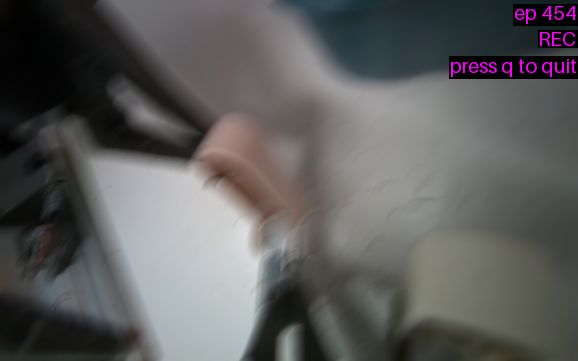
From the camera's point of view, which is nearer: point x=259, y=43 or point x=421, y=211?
point x=421, y=211
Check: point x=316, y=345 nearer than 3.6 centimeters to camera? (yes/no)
no
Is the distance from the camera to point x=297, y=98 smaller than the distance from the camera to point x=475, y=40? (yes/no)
no
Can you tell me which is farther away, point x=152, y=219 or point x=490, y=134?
point x=152, y=219
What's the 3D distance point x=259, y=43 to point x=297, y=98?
6.2 centimeters
